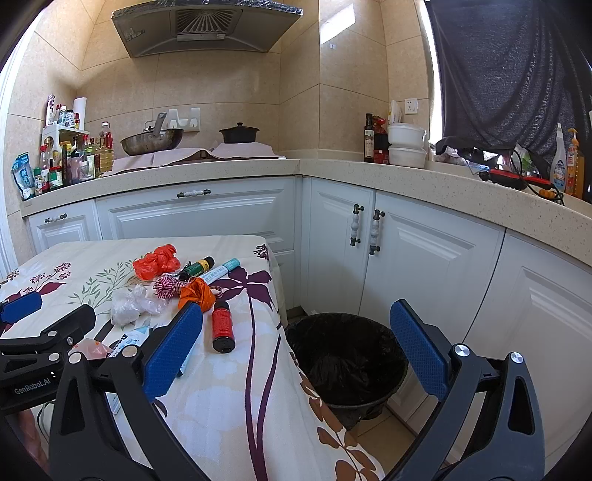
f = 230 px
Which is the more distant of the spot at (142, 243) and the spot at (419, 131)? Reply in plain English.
It's the spot at (419, 131).

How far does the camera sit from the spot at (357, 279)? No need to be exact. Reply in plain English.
Depth: 662mm.

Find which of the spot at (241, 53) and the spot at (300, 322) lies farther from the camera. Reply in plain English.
The spot at (241, 53) sits farther back.

